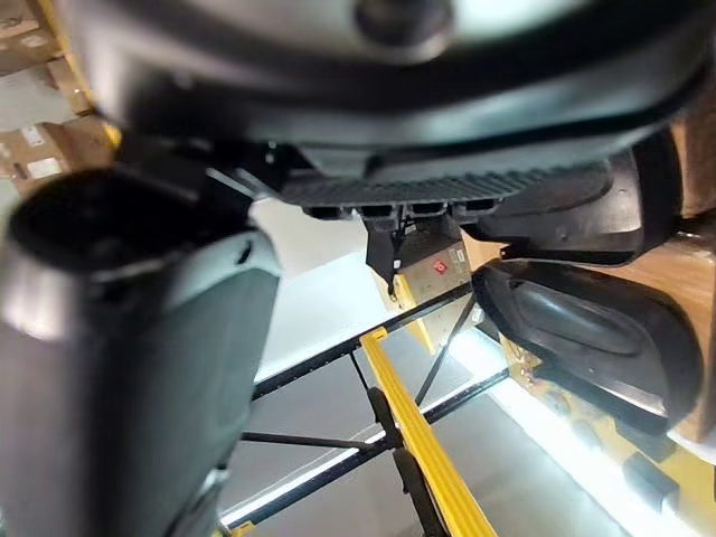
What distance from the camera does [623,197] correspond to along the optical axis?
0.888ft

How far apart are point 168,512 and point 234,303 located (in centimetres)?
4.5

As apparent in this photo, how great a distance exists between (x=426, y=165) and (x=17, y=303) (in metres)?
0.063

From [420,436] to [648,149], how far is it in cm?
67.0

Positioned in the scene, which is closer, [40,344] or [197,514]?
[40,344]

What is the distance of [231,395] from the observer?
0.248 ft

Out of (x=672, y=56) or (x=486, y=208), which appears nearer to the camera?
(x=672, y=56)

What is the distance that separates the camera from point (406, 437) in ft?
2.500

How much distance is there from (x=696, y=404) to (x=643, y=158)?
0.252 metres

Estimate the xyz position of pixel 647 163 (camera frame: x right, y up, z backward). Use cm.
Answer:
(19.8, 7.7, -23.7)

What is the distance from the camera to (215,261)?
57mm

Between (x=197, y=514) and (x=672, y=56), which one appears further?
(x=197, y=514)

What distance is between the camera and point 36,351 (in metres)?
0.042

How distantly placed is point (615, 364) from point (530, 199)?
0.198m

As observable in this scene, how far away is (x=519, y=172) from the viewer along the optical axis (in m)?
0.064

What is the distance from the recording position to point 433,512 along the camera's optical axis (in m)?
0.751

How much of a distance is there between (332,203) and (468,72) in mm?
38

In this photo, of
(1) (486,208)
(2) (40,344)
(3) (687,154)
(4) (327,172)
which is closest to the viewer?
(2) (40,344)

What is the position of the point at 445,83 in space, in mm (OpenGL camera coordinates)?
(11, 26, -47)

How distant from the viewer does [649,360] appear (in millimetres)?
314

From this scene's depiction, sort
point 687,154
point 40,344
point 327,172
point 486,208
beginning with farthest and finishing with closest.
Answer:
point 687,154
point 486,208
point 327,172
point 40,344

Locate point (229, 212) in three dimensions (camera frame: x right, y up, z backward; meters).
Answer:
(-0.025, 0.011, -0.061)

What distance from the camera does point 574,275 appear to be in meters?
0.378
